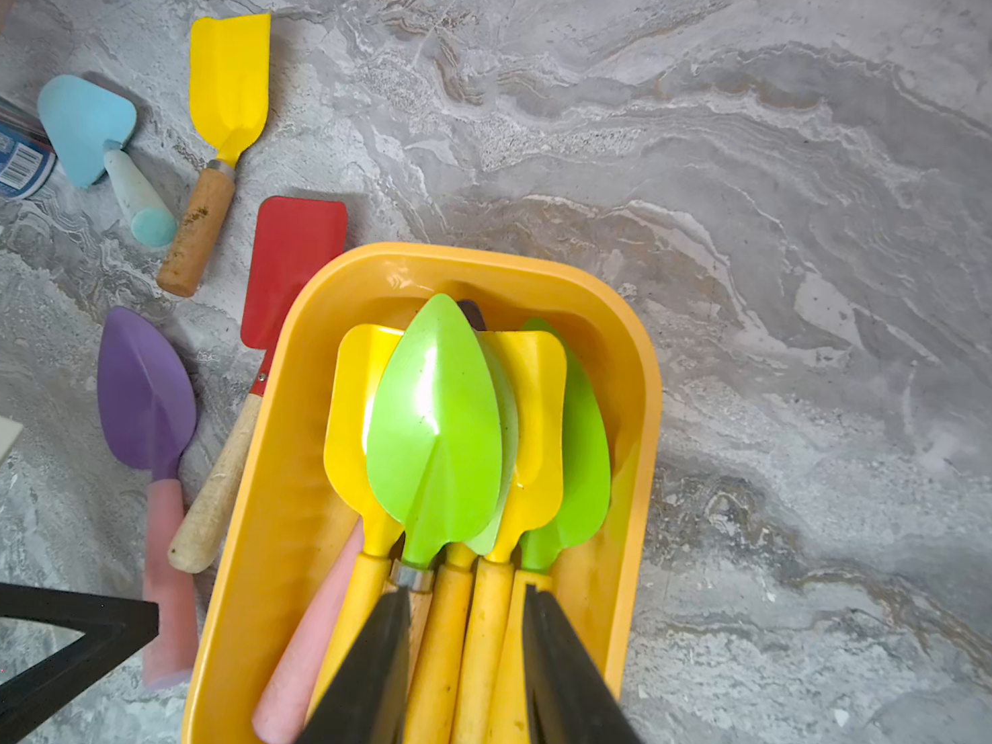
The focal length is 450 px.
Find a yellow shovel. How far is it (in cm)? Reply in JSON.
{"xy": [229, 42], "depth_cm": 31.0}
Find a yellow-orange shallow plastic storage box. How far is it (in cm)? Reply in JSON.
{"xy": [292, 521], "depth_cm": 22.1}
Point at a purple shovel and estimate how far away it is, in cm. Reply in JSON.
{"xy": [144, 387], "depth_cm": 29.8}
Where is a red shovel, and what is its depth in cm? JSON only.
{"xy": [301, 227], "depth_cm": 27.6}
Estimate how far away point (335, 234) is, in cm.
27.0
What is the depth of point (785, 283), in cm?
22.0
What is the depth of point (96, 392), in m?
0.318
